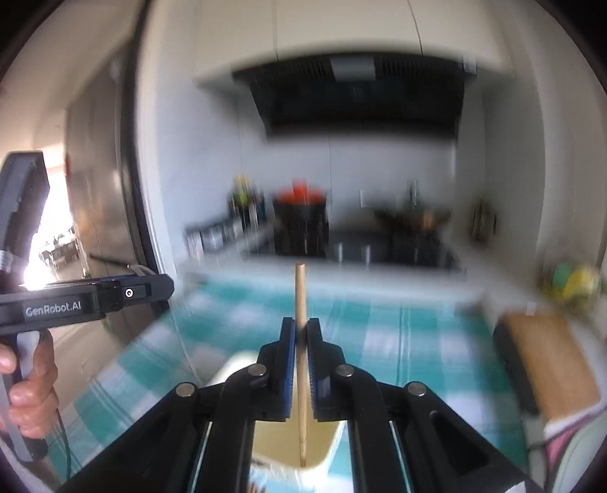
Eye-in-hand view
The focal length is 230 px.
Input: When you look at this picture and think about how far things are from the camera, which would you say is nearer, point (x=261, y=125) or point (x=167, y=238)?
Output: Point (x=167, y=238), it seems.
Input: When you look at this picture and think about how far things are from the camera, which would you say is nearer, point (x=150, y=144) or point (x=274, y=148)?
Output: Point (x=150, y=144), it seems.
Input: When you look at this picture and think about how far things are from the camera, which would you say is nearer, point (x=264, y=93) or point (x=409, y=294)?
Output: Point (x=409, y=294), it seems.
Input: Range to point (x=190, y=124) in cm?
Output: Looks like 75.5 cm.
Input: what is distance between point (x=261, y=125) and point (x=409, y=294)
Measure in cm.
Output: I get 105.8 cm.
